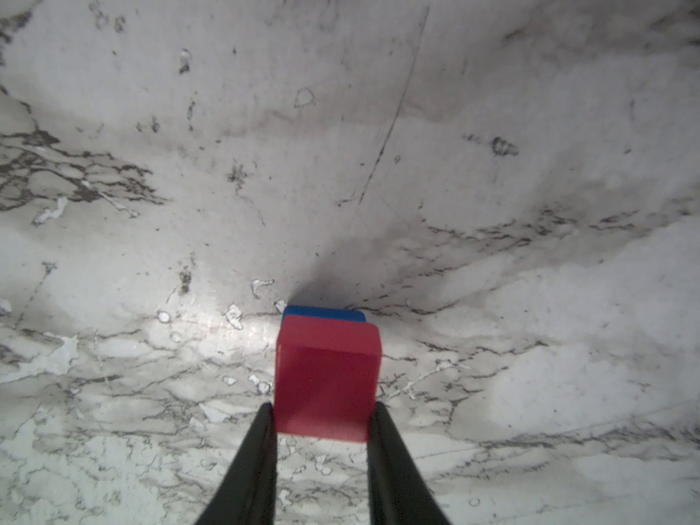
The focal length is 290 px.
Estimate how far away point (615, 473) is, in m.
0.137
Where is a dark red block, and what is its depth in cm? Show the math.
Pixel: (329, 352)
Opposite edges: (275, 371), (376, 384)
Span in the image = sqrt((376 - 275)^2 + (384 - 371)^2) = 102 px
Physical span ≈ 2.9 cm
Depth = focal length * physical span / span in the image = 290 * 2.9 / 102 = 8.2 cm
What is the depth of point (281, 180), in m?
0.096
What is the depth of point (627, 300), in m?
0.110
